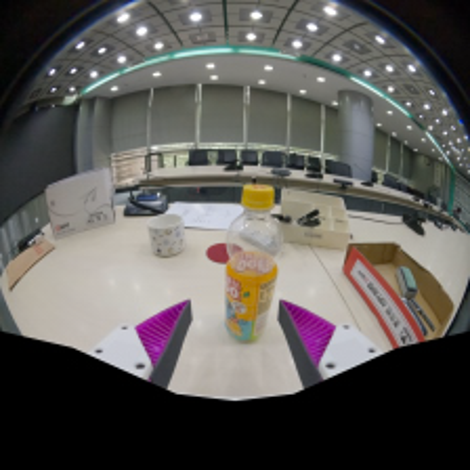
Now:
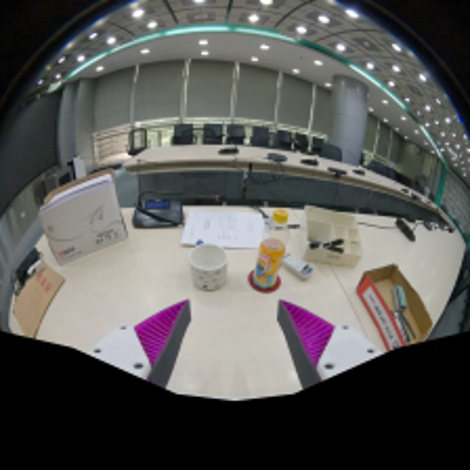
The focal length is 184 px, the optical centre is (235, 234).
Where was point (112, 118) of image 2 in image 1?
[129, 140]
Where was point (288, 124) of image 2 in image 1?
[300, 148]
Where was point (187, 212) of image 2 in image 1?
[172, 204]
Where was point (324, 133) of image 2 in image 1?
[335, 154]
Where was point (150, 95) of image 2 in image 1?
[165, 119]
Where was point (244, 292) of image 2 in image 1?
[198, 260]
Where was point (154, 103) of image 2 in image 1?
[169, 128]
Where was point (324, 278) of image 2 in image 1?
[299, 256]
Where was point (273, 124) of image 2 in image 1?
[286, 149]
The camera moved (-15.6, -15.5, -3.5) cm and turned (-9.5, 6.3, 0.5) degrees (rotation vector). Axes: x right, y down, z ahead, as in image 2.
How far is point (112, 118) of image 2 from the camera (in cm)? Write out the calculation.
In image 1: (129, 140)
Lens distortion: too large to triangulate
Depth ≈ 329.7 cm
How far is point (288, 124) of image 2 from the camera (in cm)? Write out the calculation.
In image 1: (300, 148)
Lens distortion: too large to triangulate
Depth ≈ 491.1 cm
